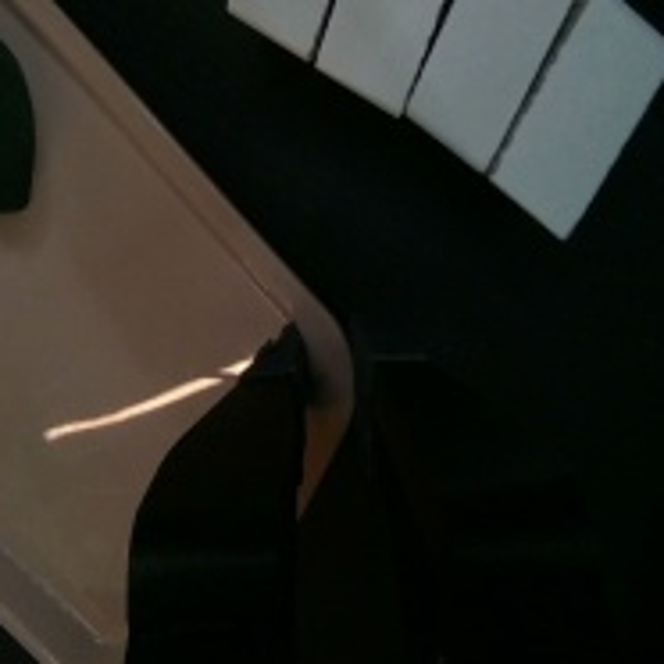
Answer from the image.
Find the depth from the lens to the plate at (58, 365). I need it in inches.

7.2

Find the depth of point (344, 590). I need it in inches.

7.8

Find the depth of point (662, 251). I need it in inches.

6.5

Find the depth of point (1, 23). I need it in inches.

6.2

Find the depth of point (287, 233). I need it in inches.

6.8

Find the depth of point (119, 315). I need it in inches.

6.9

